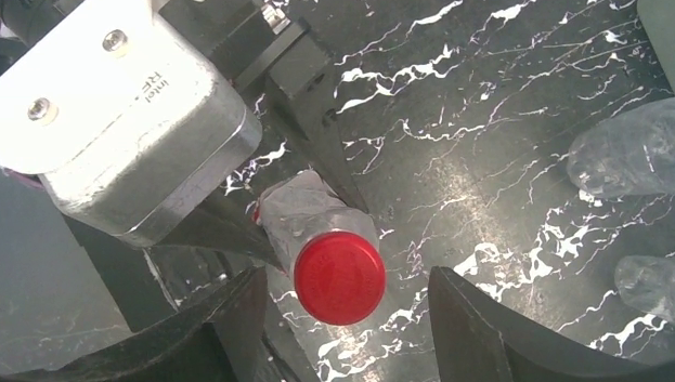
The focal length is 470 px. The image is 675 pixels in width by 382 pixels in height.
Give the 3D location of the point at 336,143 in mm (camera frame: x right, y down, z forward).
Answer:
(0, -21, 208)

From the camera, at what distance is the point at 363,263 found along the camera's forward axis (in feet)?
0.515

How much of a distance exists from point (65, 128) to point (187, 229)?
8.6 cm

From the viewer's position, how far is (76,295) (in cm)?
49.7

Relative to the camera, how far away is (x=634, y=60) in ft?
1.443

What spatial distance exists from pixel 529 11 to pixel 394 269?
11.14 inches

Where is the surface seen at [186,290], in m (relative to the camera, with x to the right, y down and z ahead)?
(-0.155, 0.103, 0.485)

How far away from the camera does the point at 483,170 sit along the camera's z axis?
1.483 ft

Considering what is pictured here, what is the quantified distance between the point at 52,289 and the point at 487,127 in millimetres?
480

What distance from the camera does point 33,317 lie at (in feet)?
1.647

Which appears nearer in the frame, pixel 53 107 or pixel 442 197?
pixel 53 107

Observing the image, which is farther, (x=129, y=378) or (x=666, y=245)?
(x=666, y=245)

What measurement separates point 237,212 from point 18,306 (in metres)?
0.431

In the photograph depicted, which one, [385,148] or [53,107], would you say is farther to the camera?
[385,148]

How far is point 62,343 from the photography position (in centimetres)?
49.6

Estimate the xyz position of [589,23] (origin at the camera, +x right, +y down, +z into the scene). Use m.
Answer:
(0.242, -0.161, 0.447)

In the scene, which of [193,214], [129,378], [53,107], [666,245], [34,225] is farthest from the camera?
[34,225]

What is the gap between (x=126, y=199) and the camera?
95mm

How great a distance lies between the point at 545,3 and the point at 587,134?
5.82 inches

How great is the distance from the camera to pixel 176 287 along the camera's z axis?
1.592 feet

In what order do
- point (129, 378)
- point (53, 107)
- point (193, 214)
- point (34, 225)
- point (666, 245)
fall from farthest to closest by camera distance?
point (34, 225), point (666, 245), point (193, 214), point (53, 107), point (129, 378)

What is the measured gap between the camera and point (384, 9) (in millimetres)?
473

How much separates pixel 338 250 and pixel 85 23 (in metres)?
0.094
